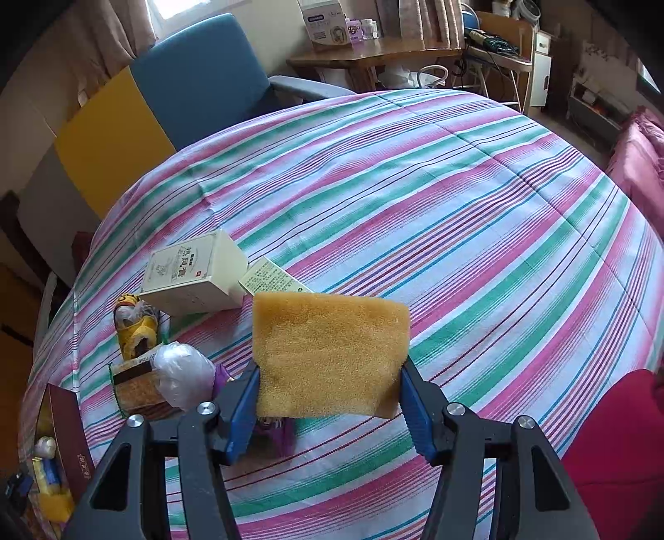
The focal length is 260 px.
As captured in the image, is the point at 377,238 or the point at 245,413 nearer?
the point at 245,413

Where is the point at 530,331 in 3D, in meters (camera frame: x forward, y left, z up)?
(0.145, -0.149, -0.031)

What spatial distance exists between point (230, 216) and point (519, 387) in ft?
1.074

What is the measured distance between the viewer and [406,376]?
0.311 feet

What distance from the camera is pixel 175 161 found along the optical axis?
305 millimetres

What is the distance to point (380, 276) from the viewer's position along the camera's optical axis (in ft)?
0.654

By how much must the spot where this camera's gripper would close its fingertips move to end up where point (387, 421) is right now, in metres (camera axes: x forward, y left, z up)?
(0.017, -0.036, -0.048)

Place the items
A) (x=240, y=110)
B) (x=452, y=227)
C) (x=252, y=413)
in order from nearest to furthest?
(x=252, y=413), (x=452, y=227), (x=240, y=110)

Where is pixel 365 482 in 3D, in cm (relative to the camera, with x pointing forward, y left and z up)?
(12.8, -2.3, -12.3)

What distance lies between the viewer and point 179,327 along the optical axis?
223 millimetres

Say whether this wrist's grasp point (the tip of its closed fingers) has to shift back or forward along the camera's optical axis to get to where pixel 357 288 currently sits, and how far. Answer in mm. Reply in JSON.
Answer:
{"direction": "forward", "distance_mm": 70}

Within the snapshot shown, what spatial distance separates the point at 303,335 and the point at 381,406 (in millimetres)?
45

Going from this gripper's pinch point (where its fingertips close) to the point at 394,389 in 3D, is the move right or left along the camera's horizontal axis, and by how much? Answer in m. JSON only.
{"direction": "right", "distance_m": 0.026}

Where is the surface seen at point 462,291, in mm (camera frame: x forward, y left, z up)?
(176, -100, -1)

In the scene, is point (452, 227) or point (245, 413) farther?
point (452, 227)

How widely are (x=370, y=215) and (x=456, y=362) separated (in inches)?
5.87

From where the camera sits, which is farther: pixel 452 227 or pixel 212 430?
pixel 452 227

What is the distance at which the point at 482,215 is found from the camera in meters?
0.202

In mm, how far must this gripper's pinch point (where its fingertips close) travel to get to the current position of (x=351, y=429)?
59

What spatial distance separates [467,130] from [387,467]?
0.401 meters

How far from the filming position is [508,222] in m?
0.193

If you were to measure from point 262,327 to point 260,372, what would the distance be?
19 mm

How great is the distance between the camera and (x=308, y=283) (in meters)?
0.212

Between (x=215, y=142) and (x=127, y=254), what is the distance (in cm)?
22.1

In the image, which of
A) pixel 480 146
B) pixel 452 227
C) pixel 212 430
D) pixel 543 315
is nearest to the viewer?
pixel 212 430

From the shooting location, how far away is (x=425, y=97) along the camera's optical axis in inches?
13.31

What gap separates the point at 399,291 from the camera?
18.9 centimetres
